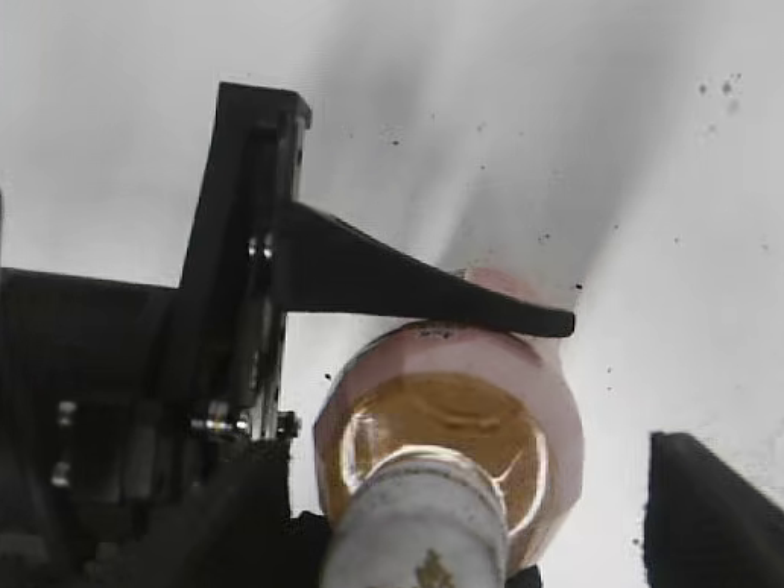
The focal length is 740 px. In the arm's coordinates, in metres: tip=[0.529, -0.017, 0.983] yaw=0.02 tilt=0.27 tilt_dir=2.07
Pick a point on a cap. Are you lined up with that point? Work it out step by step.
Cap: pixel (417, 569)
Where the gripper would land: (475, 480)
Error right in the picture ≈ -0.008 m
Error up in the picture ≈ -0.010 m
Picture right, in the arm's axes = (cos(yaw), sin(yaw)) = (cos(0.02), sin(0.02)) = (1.000, 0.020)
Picture up, in the arm's axes = (-sin(yaw), cos(yaw)) = (-0.020, 1.000)
Move = error right * picture right + error up * picture up = -0.008 * (1.000, 0.020) + (-0.010) * (-0.020, 1.000) = (-0.008, -0.010) m
New position = tip + move = (0.529, -0.017) + (-0.008, -0.010) = (0.521, -0.027) m
Distance to move = sqrt((-0.008)^2 + (-0.010)^2) = 0.013 m
Lined up (within 0.02 m)? 0.013 < 0.02, so yes
